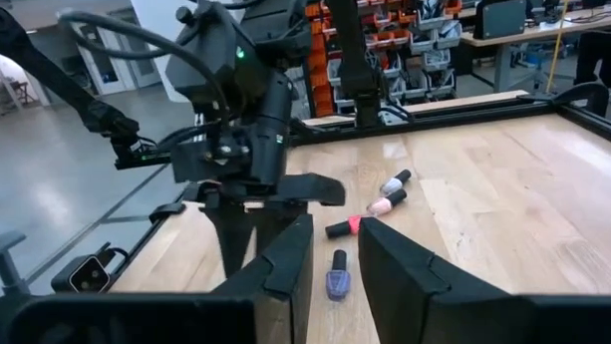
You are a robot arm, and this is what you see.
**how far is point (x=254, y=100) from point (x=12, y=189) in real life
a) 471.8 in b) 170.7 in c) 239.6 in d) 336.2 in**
b)

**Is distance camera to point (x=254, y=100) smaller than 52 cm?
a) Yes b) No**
a)

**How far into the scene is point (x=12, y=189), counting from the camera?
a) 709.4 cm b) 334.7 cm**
b)

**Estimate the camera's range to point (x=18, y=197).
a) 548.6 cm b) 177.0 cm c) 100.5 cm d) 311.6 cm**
d)

